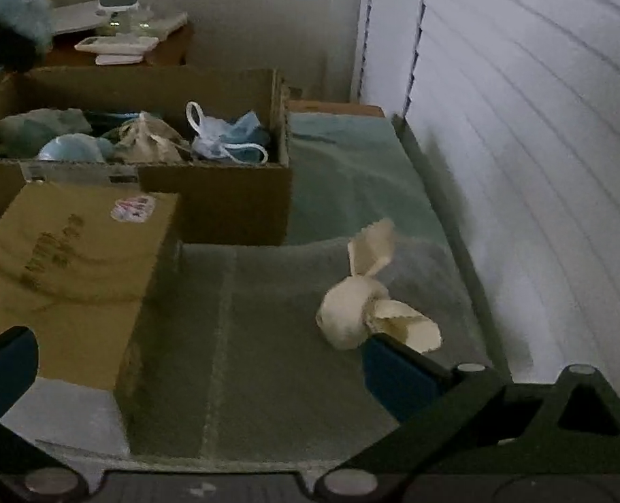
Between the surface at x=367, y=58 and the surface at x=148, y=380, the distance is 80.9 cm.
The scene depth at the surface at x=267, y=158 is 32.9 cm.
Along the optical axis, the surface at x=350, y=142 is offset behind the surface at x=148, y=380 by 21.4 cm.
Of the two, the surface at x=367, y=58 and the surface at x=163, y=100, the one nearest the camera is the surface at x=163, y=100.
Between the surface at x=163, y=100 and the surface at x=350, y=142, the distance is 16.6 cm.
Measured point to point, the surface at x=57, y=151 and the surface at x=267, y=158 are 13.8 cm apart.
